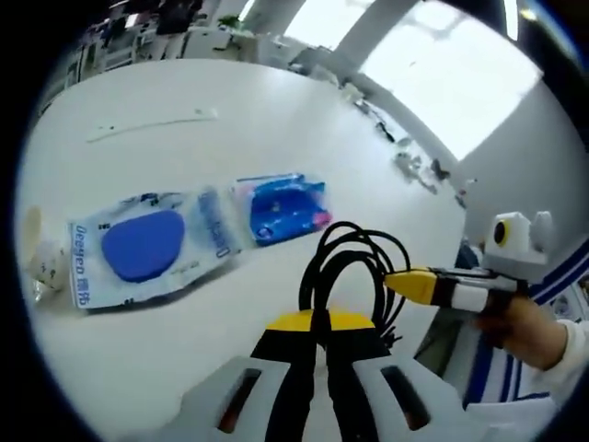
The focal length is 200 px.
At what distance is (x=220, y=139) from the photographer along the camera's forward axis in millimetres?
299

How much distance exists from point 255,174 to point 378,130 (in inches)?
32.41

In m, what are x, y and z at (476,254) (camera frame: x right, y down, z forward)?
(1.188, 0.199, 1.045)

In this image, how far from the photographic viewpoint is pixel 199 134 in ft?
0.916

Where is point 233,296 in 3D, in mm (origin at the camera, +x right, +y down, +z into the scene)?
(-85, 74, 186)

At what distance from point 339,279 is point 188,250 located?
0.650 ft

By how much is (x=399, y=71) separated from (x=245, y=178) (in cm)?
255.4

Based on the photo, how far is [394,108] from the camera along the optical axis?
1.888 m

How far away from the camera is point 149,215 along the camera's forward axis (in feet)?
0.543

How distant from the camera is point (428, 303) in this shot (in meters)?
0.134

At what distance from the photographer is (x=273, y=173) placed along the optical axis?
315mm

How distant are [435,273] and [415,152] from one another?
1.202 m

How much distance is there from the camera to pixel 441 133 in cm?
166.4

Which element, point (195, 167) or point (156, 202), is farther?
point (195, 167)

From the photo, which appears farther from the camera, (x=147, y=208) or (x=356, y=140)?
(x=356, y=140)

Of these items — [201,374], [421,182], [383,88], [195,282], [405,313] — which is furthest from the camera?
[383,88]

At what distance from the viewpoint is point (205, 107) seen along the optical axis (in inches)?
12.97

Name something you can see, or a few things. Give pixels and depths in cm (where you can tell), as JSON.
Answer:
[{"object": "crinkly blue packet", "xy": [281, 207], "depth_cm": 27.0}, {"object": "larger clear pouch", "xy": [148, 249]}]
